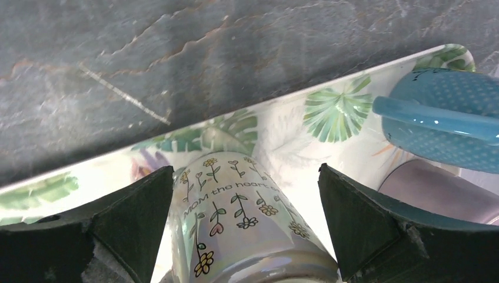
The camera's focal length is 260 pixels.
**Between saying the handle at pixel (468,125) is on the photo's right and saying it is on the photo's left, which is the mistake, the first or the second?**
The second

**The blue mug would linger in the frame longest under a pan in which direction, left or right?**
Right

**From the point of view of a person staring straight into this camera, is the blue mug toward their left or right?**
Left

